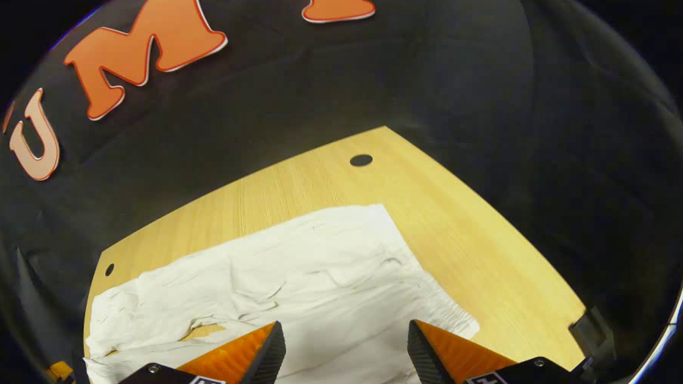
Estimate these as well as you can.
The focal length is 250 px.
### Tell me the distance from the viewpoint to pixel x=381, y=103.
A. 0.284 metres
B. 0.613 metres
B

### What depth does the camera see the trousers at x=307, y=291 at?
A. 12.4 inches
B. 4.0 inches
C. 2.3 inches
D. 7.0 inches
A

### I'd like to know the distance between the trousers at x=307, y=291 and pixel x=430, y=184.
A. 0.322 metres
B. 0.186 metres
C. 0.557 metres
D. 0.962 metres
A

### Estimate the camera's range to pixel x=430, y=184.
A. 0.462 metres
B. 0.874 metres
A

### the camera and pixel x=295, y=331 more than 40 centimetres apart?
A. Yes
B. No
B

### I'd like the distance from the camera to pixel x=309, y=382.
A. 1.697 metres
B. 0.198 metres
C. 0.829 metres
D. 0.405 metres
B

